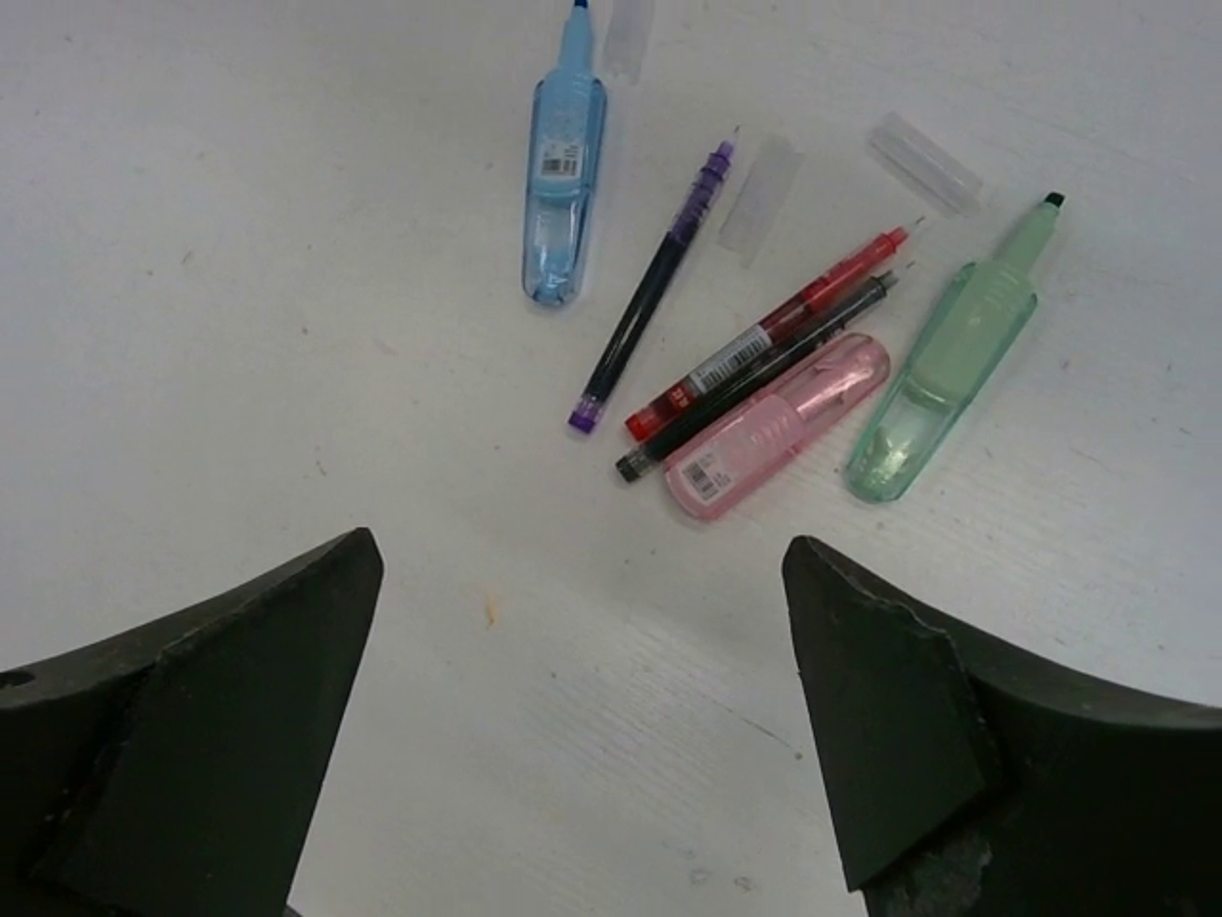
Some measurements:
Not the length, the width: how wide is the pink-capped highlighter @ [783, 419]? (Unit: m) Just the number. 0.023
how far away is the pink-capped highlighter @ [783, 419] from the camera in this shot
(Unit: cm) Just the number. 25.1
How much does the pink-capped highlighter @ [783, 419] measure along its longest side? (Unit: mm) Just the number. 85
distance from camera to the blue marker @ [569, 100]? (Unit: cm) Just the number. 27.1
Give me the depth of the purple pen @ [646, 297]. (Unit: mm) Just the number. 269
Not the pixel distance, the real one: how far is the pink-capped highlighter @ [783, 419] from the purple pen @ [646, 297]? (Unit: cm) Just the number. 6.6
